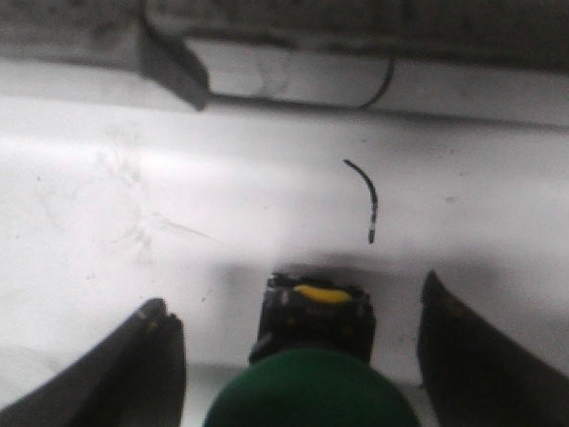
The z-distance from the camera to the green cap at 311,401 is 3.1 in.
The z-distance from the camera to point 274,260 is 6.0 in.
The z-distance from the camera to point 122,287 is 6.1 in.
